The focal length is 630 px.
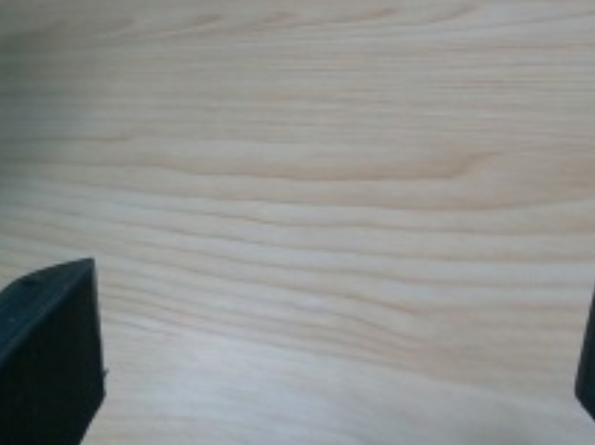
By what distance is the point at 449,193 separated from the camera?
196 millimetres

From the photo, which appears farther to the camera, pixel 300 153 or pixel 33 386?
pixel 300 153

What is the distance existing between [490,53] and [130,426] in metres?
0.189

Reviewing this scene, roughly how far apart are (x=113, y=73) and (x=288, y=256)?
15.1 centimetres

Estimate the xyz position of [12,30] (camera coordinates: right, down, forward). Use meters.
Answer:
(-0.156, -0.106, 0.345)

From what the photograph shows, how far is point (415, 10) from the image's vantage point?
0.920ft

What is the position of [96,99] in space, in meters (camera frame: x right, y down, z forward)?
(-0.088, -0.054, 0.276)

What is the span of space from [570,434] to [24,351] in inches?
4.62

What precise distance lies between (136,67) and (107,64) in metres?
0.017

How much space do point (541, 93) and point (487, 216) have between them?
6.4 cm

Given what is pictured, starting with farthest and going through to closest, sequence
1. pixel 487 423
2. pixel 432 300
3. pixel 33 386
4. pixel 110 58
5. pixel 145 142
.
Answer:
pixel 110 58
pixel 145 142
pixel 432 300
pixel 487 423
pixel 33 386

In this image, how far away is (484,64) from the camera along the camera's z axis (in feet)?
0.793

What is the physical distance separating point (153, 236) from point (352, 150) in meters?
0.074

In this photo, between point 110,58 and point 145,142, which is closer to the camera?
point 145,142

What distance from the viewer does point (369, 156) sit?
0.216 m

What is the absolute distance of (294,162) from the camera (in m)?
0.219

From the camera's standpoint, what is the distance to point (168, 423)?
15.4cm

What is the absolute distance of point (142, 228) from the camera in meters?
0.208

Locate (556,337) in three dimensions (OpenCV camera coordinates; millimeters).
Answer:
(64, 28, 154)

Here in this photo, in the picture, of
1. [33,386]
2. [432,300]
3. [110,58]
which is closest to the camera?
[33,386]

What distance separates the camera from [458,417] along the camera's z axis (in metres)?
0.143

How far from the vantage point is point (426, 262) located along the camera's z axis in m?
0.178

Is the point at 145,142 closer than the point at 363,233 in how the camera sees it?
No
